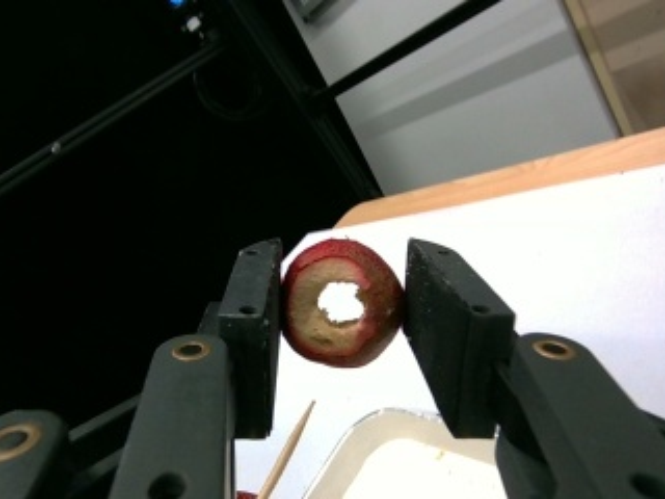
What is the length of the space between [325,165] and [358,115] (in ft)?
1.37

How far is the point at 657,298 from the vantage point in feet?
0.79

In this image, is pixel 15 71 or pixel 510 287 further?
pixel 15 71

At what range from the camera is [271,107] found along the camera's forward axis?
1.47m

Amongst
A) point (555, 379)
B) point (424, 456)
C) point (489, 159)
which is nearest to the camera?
point (555, 379)

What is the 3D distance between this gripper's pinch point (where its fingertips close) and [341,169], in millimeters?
1423

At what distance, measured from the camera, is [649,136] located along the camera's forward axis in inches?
15.80

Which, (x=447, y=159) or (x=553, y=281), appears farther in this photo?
(x=447, y=159)

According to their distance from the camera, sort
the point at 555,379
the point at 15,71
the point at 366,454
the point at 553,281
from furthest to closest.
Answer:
the point at 15,71
the point at 553,281
the point at 366,454
the point at 555,379

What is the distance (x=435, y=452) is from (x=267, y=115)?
1.37 m

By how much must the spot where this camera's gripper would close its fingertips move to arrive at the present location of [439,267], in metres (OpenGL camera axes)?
(0.019, 0.003, 0.024)

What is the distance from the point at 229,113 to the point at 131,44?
325mm

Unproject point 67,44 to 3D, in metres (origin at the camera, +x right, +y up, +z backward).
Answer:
(-0.671, 0.519, -1.096)

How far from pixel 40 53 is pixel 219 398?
4.328ft

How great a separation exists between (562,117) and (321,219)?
825 millimetres

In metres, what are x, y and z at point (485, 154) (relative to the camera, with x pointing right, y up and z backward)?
(0.544, 0.339, -1.651)

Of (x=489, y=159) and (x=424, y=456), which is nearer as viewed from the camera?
(x=424, y=456)

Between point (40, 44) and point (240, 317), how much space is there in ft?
4.32

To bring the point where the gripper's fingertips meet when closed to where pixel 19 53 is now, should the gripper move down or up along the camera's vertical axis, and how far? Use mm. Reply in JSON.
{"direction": "up", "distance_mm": 478}

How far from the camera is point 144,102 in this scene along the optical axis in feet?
3.94

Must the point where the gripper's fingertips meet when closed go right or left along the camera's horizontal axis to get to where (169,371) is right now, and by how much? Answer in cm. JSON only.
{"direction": "left", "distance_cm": 2.5}

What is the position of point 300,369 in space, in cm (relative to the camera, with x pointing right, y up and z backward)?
(-2.8, -10.3, -38.8)

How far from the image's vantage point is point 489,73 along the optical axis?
1482 millimetres

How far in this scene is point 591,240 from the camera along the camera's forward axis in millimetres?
306

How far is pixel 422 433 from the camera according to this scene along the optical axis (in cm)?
24.4

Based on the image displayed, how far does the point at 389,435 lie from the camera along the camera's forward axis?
0.26m

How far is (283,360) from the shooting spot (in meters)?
0.42
